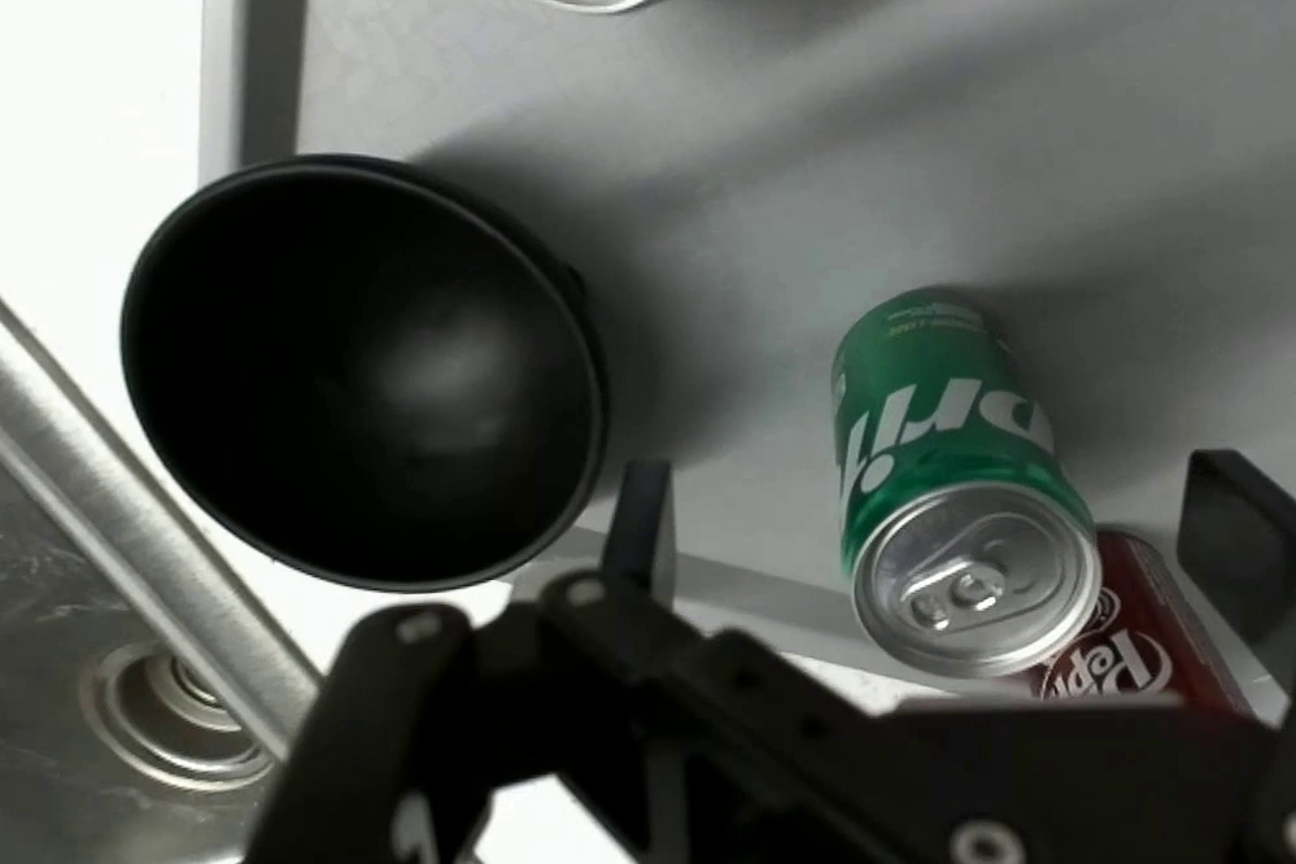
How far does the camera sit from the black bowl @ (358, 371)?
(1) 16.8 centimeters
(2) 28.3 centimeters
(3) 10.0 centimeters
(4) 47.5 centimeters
2
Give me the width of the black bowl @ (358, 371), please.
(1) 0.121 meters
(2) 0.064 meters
1
